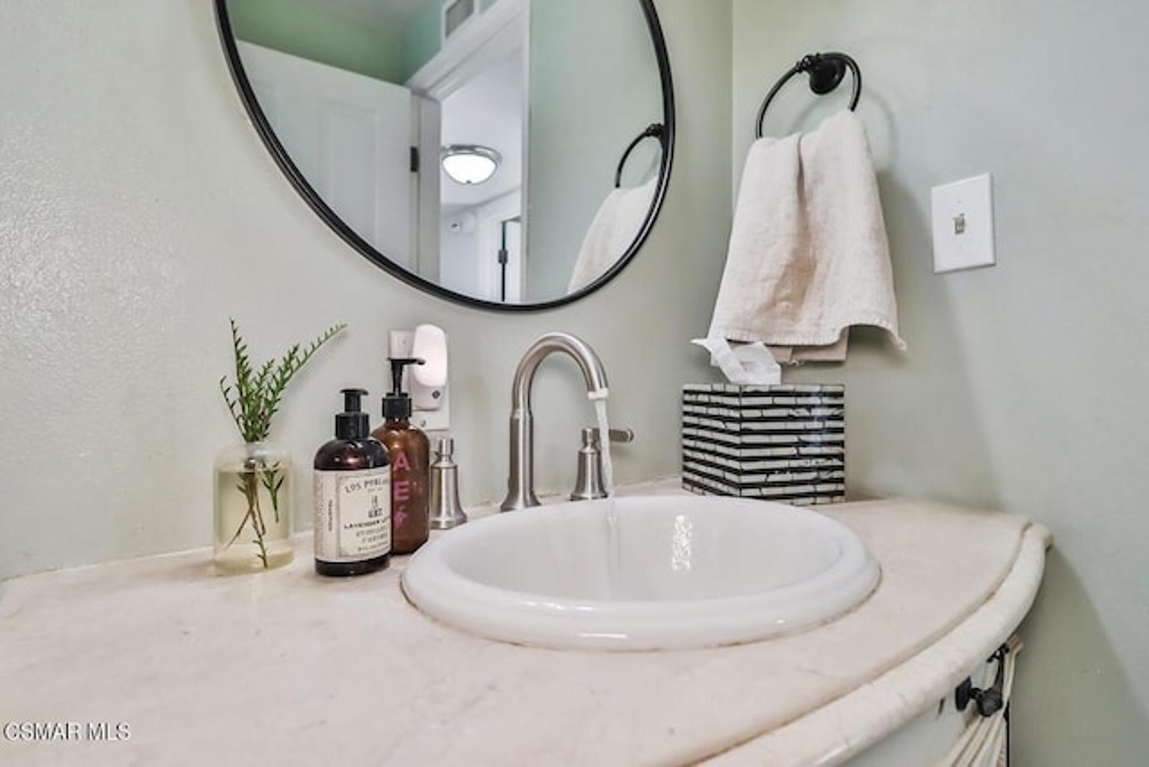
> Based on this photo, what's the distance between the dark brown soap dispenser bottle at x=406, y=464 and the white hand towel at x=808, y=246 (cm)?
Approximately 56.6 cm
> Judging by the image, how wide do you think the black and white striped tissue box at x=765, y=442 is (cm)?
Approximately 12.7 cm
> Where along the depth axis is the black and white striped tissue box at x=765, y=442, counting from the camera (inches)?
Approximately 29.6 in
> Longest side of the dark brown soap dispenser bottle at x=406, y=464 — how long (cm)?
Approximately 17.0 cm
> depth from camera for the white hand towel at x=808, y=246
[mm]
Approximately 848 mm
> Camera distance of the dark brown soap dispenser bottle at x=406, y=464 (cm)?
Approximately 59.2 cm
